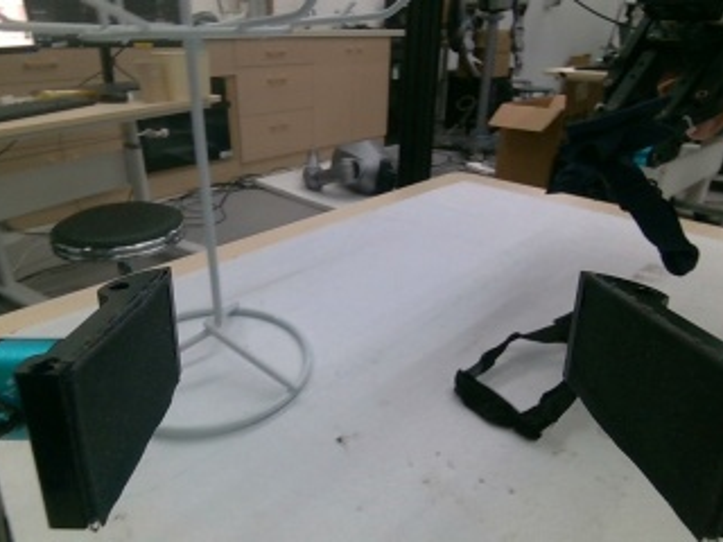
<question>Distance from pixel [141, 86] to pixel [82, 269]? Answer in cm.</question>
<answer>77.5</answer>
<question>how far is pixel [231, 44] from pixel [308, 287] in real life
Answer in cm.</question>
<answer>257.1</answer>
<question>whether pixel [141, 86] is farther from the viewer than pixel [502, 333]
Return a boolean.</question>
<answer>true</answer>
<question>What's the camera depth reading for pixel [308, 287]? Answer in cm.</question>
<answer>41.8</answer>
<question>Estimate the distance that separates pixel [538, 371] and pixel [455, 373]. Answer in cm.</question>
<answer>5.4</answer>
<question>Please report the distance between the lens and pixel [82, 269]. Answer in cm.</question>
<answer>181.4</answer>
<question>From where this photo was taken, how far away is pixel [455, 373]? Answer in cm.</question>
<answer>32.0</answer>
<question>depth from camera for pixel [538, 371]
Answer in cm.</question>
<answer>32.4</answer>
